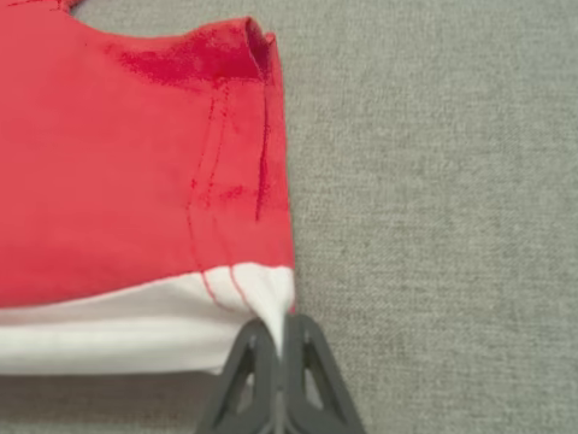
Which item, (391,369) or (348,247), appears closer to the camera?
(391,369)

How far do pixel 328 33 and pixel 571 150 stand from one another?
0.097 meters

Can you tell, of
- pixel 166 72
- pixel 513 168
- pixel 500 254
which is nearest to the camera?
pixel 500 254

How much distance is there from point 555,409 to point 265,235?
0.256 feet

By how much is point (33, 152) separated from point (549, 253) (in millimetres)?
150

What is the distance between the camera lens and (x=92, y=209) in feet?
0.523

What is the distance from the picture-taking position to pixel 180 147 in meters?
0.179

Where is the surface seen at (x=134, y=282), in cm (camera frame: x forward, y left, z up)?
(14.0, 3.7, -1.6)

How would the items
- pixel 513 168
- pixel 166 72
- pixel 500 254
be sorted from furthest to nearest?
pixel 166 72, pixel 513 168, pixel 500 254

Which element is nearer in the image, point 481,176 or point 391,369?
point 391,369

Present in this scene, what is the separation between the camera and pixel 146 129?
0.186 metres

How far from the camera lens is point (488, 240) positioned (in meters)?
0.158

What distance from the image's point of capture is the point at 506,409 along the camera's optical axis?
128 mm

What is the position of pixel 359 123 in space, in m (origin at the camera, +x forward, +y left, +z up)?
(0.192, -0.022, 0.029)

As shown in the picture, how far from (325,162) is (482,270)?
0.056 metres

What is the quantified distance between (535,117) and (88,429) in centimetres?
15.5

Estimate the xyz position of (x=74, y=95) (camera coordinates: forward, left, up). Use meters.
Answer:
(0.200, 0.072, 0.040)

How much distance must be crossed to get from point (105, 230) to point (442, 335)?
0.291 ft

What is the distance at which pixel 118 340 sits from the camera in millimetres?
129

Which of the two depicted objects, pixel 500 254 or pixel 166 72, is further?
pixel 166 72

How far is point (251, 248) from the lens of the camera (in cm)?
15.0

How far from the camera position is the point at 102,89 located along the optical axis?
0.658 ft

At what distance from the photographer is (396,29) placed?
0.745 feet
